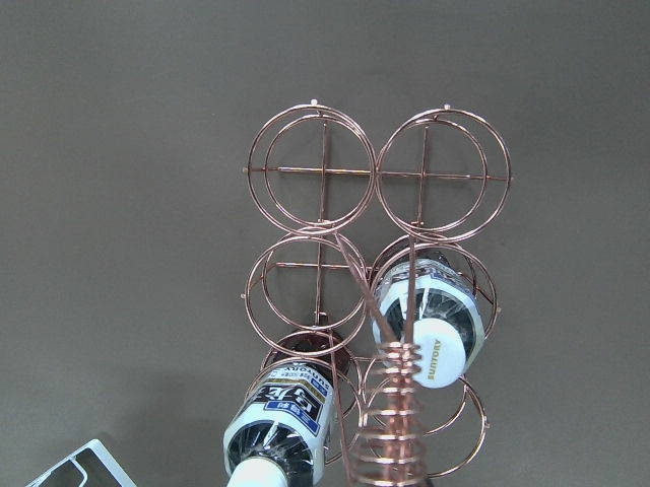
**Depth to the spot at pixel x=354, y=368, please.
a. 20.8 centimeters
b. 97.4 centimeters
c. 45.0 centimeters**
c

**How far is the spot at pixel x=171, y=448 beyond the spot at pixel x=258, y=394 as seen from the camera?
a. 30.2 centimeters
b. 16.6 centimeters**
b

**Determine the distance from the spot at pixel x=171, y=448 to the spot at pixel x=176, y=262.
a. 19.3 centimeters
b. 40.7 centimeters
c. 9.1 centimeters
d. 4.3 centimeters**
a

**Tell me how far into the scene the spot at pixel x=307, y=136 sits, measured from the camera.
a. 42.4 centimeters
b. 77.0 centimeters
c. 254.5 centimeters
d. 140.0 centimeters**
a

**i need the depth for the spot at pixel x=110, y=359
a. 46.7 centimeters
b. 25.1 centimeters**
a

